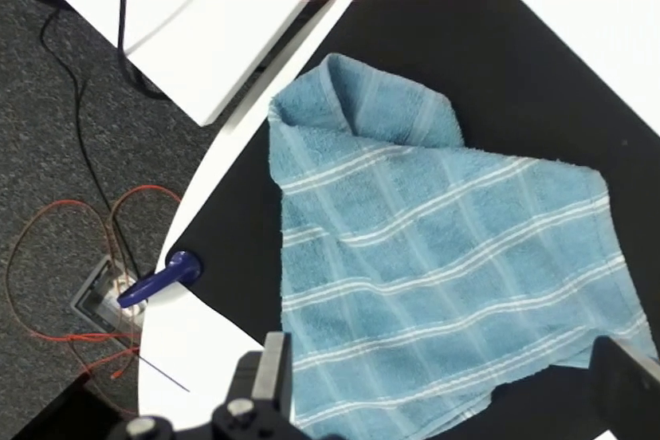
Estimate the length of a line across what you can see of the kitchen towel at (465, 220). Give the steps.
Physical span ≈ 27.9 cm
Endpoints: (282, 276), (602, 179)
Apparent span = √((602 − 282)² + (276 − 179)²) = 334 px
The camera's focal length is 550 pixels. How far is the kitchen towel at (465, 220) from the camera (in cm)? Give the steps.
Depth = focal length × physical span ÷ apparent span = 550 × 27.9 ÷ 334 = 45.9 cm
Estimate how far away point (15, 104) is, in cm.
128.9
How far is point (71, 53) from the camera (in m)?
1.224
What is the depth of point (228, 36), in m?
0.417
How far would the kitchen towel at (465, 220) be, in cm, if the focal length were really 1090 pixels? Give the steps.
Depth = focal length × physical span ÷ apparent span = 1090 × 27.9 ÷ 334 = 91.1 cm
